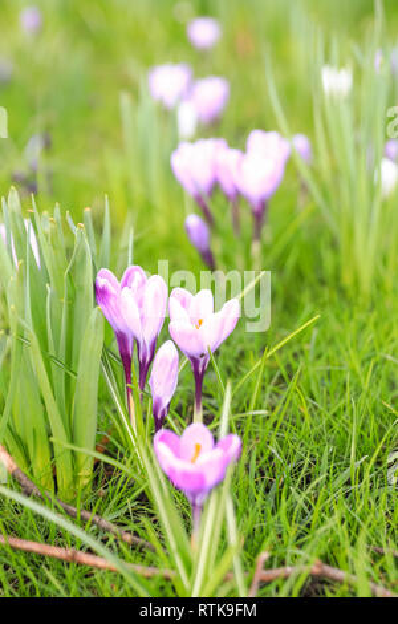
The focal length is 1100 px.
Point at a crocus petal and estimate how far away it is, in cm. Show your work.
Pixel: (153, 308)
Edges: (149, 347), (157, 275)
Size in the image = √((157 − 149)² + (347 − 275)²) = 72 px
Physical size ≈ 5.1 cm
Depth = focal length × physical size / size in the image = 1100 × 5.1 / 72 = 77.9 cm
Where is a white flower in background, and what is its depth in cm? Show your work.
Pixel: (186, 120)
Edges: (186, 100), (186, 138)
Size in the image = 138 − 100 = 38 px
Physical size ≈ 4.7 cm
Depth = focal length × physical size / size in the image = 1100 × 4.7 / 38 = 136.1 cm
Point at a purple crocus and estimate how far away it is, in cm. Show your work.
Pixel: (116, 312)
Edges: (110, 271), (130, 416)
Size in the image = √((130 − 110)² + (416 − 271)²) = 146 px
Physical size ≈ 10.3 cm
Depth = focal length × physical size / size in the image = 1100 × 10.3 / 146 = 77.6 cm
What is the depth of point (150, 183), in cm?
133.0
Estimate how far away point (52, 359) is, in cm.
80.4
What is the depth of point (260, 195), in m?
1.049
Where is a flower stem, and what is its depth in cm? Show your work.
Pixel: (195, 525)
Edges: (194, 548), (197, 505)
Size in the image = √((197 − 194)² + (548 − 505)²) = 43 px
Physical size ≈ 2.9 cm
Depth = focal length × physical size / size in the image = 1100 × 2.9 / 43 = 74.2 cm
